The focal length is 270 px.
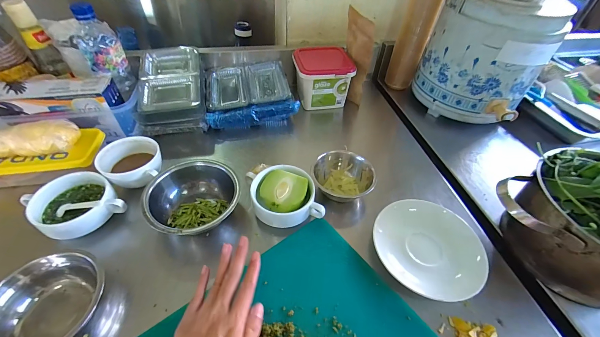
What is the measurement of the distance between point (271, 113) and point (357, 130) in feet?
1.292

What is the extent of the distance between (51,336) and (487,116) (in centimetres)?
83.1

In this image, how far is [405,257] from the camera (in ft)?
1.286

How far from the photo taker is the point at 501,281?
1.271ft

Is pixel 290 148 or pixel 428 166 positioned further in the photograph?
pixel 290 148

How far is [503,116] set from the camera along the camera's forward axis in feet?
1.821

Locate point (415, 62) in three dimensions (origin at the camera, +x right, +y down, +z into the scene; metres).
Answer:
(0.299, -0.275, 0.695)

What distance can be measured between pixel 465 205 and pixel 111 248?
0.596 metres

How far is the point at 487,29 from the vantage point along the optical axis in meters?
0.501

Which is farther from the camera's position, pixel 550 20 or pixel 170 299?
pixel 550 20

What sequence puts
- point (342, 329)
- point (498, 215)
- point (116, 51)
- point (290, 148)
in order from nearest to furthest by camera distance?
point (342, 329) → point (498, 215) → point (116, 51) → point (290, 148)

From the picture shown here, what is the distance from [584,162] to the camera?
1.283 feet

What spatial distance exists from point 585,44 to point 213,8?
1.467m

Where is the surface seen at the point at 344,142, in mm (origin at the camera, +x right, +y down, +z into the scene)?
(127, -73, 763)

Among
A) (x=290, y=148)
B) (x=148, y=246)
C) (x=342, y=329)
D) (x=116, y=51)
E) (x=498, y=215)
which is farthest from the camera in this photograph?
(x=290, y=148)

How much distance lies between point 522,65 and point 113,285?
0.789 meters

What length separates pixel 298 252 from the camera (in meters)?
0.392

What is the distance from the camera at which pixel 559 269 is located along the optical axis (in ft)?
1.165

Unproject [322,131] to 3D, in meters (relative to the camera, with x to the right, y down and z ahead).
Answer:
(0.061, -0.099, 0.710)

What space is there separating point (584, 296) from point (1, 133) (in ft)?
2.935

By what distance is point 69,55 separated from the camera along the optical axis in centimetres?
52.2

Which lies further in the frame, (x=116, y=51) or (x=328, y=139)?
(x=328, y=139)

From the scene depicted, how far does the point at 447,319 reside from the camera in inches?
13.80
